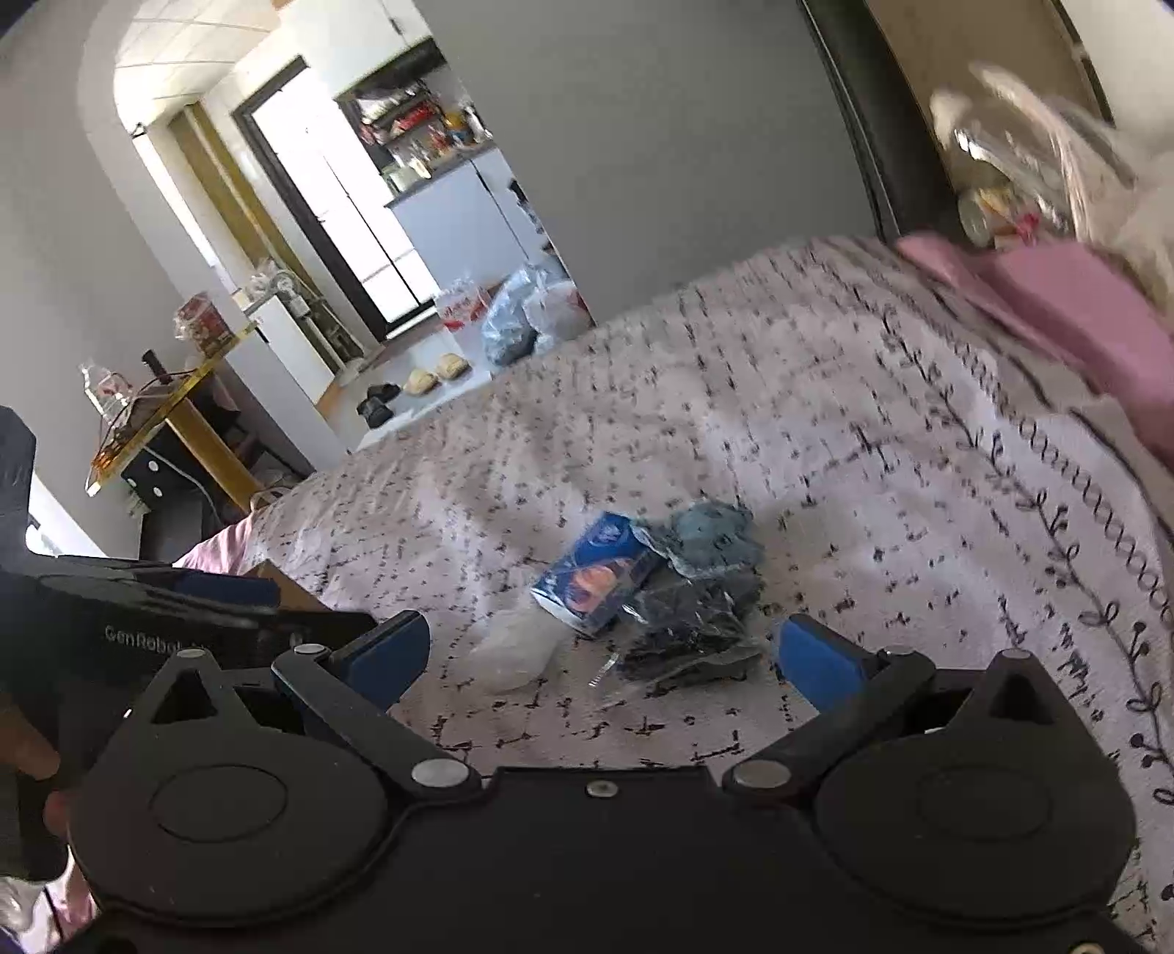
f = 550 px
Which way must the blue packet at (585, 588) move to reach the cloth at (939, 508), left or right?
right
Considering only width, is the blue packet at (585, 588) too wide to pass between fingers opened to 10 cm?
No
